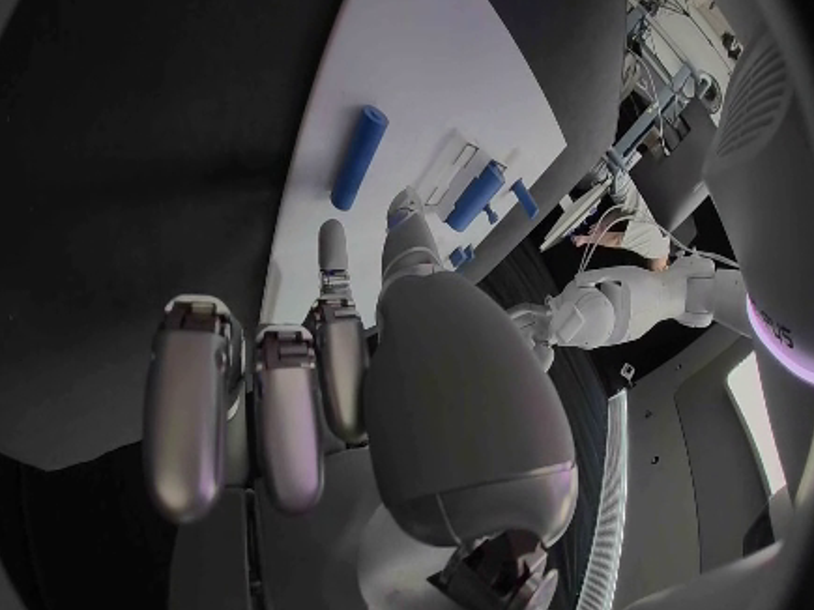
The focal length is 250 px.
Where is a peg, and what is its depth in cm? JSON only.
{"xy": [358, 156], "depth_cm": 12.0}
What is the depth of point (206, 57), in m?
0.062
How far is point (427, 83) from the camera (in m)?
0.121
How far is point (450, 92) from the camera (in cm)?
13.3
